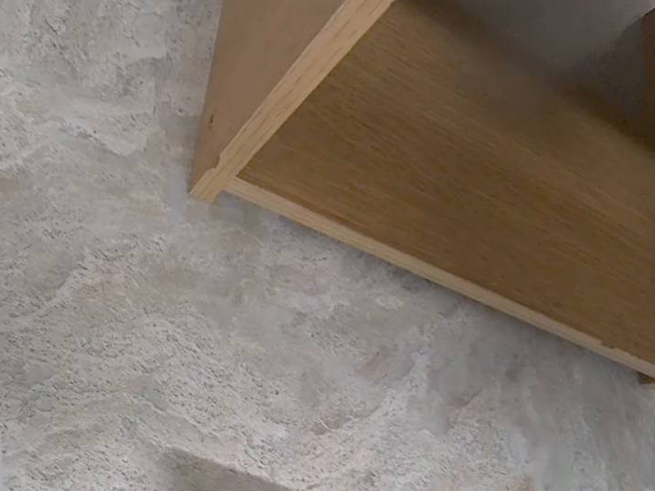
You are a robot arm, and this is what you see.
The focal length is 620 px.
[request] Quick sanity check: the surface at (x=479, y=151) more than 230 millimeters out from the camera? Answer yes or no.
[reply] Yes
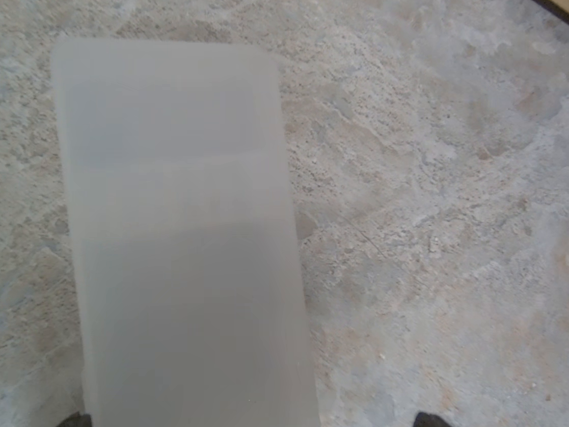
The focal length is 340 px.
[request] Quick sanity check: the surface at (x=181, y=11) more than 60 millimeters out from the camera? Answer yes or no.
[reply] Yes
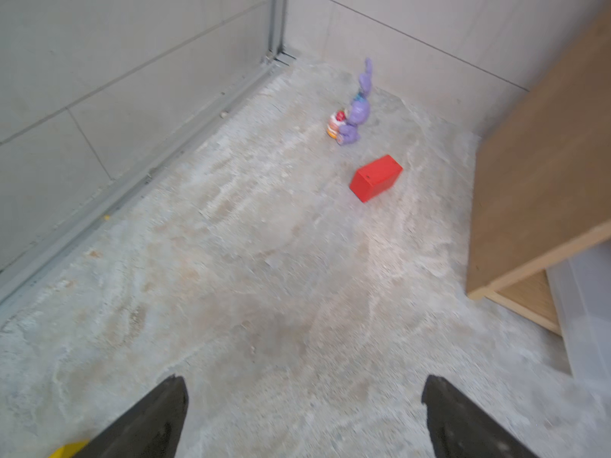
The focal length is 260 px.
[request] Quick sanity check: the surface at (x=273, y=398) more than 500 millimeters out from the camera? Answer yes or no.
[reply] No
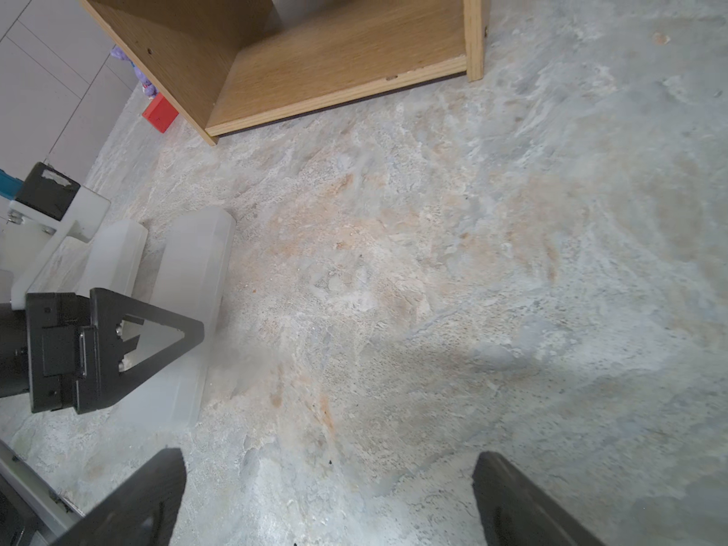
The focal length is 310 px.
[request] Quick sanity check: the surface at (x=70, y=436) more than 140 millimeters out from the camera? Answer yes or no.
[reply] Yes
